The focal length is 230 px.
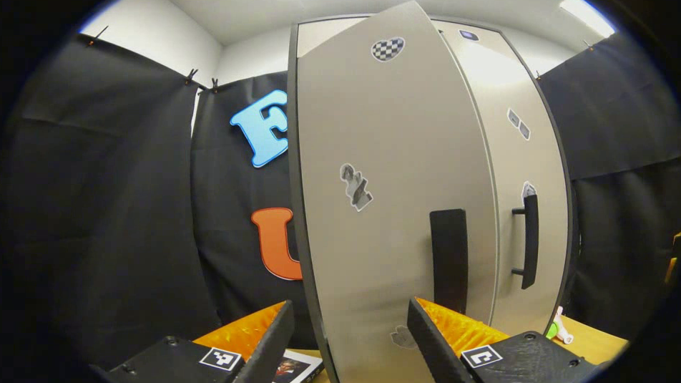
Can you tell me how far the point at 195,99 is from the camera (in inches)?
33.27

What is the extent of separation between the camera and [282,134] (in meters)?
0.87

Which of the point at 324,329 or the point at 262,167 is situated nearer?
the point at 324,329

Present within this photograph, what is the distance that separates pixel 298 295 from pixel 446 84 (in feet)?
2.83

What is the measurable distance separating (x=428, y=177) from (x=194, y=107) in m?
1.08

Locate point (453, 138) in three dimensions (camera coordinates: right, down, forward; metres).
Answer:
(0.108, -0.060, 0.198)

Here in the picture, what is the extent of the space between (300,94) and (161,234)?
696 mm

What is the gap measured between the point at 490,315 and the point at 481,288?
0.04 metres

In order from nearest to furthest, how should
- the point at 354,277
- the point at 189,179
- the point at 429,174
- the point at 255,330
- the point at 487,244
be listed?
the point at 255,330 < the point at 487,244 < the point at 429,174 < the point at 354,277 < the point at 189,179

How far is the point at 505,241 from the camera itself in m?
0.17

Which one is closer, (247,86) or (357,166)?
(357,166)

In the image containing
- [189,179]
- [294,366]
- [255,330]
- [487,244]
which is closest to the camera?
[255,330]

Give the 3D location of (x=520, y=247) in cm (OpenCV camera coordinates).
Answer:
(19.0, 6.5, 18.0)

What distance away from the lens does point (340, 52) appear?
293 millimetres

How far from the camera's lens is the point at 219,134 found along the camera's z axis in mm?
851

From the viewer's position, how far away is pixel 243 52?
51.07 inches

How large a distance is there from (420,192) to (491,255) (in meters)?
0.10

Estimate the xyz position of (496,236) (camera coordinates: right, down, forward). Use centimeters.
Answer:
(14.0, 4.4, 16.7)

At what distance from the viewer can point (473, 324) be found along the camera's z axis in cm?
8.6

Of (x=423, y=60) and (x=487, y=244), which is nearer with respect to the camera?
(x=487, y=244)

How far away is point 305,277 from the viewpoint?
0.980 ft

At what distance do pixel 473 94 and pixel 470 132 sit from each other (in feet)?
0.16

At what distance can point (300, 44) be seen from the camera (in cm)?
35.0
